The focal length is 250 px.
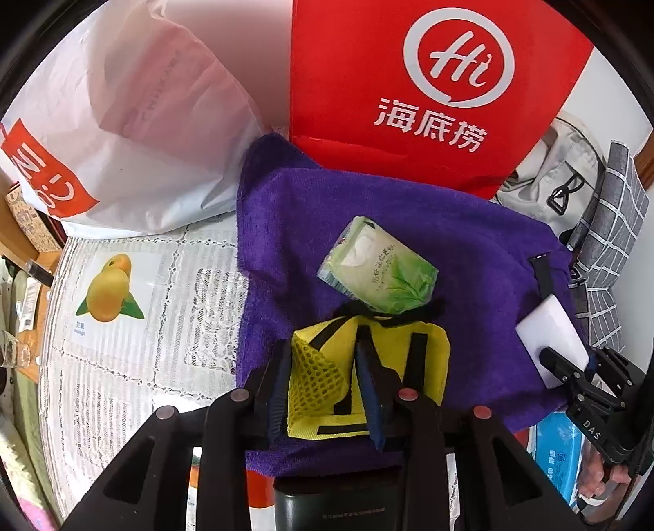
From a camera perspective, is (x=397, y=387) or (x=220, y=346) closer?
(x=397, y=387)

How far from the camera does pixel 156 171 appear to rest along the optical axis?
0.381ft

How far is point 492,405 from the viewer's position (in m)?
0.165

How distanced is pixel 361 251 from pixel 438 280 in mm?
81

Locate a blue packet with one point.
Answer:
(555, 449)

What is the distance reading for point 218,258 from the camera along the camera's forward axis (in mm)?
190

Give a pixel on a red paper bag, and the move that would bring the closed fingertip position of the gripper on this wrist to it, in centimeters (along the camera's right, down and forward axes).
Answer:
(409, 82), offset (6.0, -17.4, -0.6)

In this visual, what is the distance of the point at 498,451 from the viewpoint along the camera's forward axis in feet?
0.153

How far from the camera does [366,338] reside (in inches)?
4.67

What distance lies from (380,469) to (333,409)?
0.178ft

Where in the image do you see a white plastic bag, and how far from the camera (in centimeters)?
(143, 123), 8.2 centimeters

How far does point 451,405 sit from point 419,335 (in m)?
0.079

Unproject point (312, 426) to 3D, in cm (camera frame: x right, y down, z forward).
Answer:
(-0.5, 7.2, 11.2)

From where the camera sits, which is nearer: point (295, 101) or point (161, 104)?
point (161, 104)

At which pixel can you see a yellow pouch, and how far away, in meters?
(425, 351), 0.138 meters

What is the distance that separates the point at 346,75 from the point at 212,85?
90 mm

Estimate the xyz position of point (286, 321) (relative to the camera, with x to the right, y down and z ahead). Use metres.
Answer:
(-0.021, 0.022, 0.145)

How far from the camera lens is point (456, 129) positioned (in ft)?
0.505

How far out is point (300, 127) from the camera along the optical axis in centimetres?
17.6

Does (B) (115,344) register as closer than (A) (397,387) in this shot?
No

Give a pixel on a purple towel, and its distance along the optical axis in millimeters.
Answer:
[470,253], 217 millimeters

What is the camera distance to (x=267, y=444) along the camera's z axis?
0.063 meters

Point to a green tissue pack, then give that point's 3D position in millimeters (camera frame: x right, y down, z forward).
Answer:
(378, 269), at (38, -10, 171)
